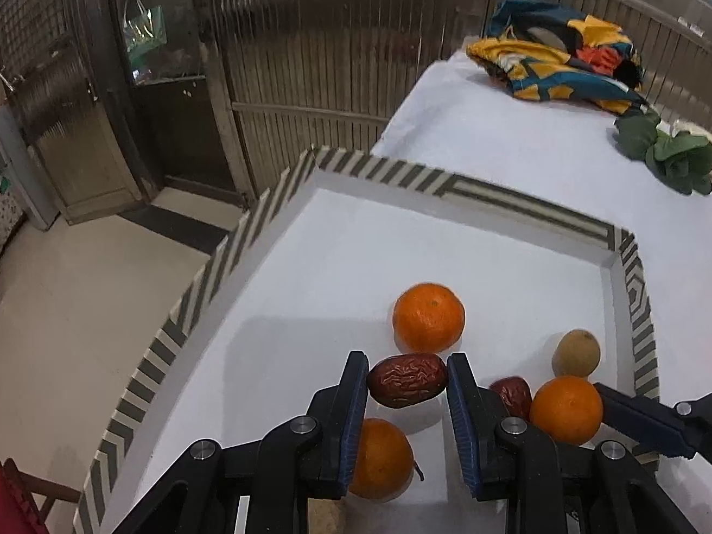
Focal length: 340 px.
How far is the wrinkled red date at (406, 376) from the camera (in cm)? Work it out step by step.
Real span: about 1.7 cm
Endpoints: (401, 355), (413, 403)
Span in pixels = sqrt((413 - 401)^2 + (403 - 355)^2) = 49 px
Distance from the camera = focal length * real span / span in pixels = 340 * 1.7 / 49 = 11.8 cm
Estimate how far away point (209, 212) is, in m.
1.345
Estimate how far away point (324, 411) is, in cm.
8.7
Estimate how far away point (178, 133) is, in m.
1.122
